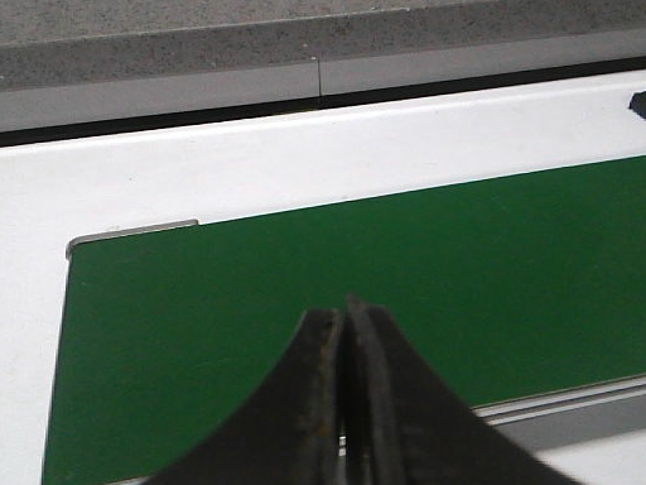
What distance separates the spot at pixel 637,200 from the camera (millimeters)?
Its depth is about 390 millimeters.
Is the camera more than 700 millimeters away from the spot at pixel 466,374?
No
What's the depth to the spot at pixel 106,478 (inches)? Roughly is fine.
Roughly 12 inches.
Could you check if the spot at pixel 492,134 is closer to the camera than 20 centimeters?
No
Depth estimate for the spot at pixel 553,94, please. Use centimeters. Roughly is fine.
About 57 centimeters from the camera.
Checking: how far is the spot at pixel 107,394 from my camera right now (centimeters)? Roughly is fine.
32 centimeters from the camera.
